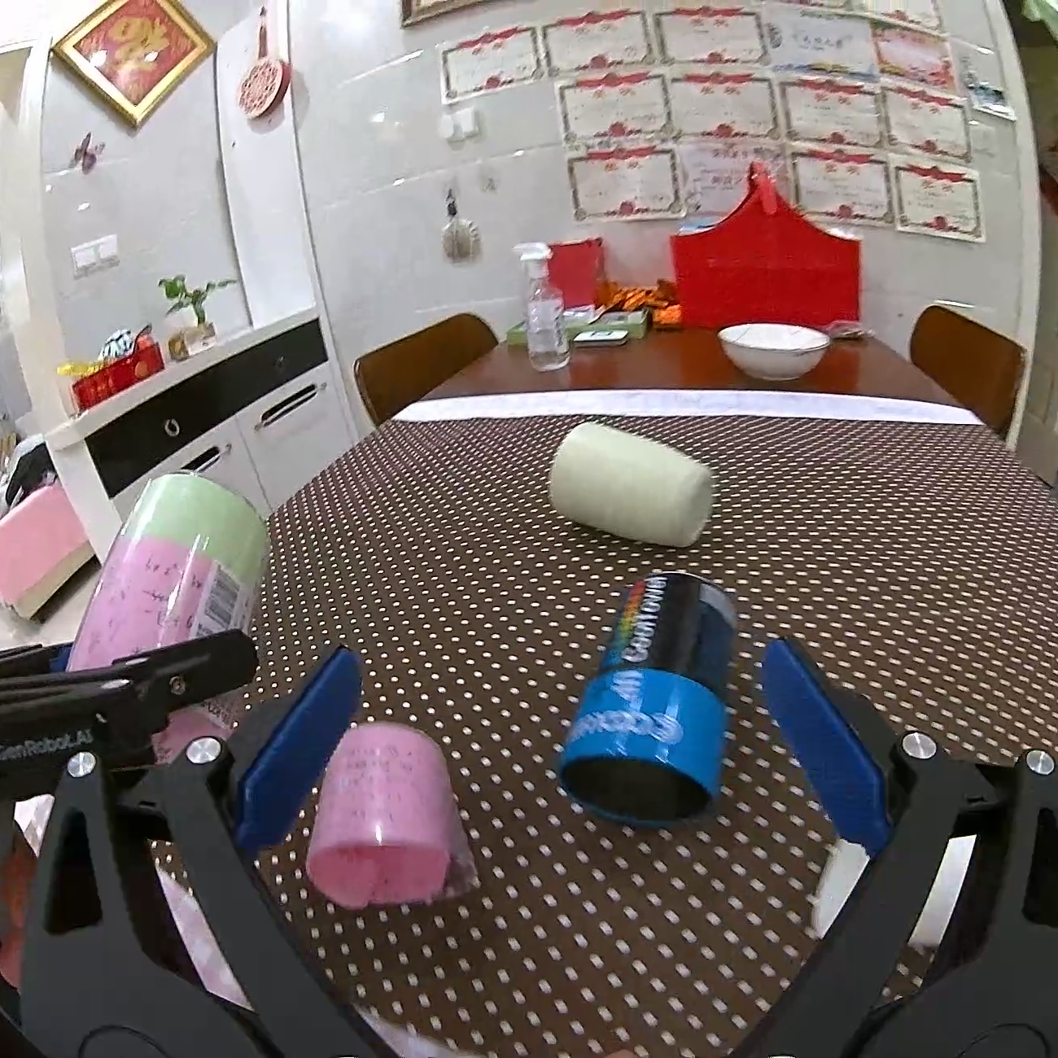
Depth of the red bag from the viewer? 898 millimeters
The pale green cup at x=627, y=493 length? 121 millimeters
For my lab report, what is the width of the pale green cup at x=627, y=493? 74 millimeters
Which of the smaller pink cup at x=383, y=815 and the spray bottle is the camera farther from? the spray bottle
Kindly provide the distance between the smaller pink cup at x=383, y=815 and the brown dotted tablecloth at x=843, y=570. 322 millimeters
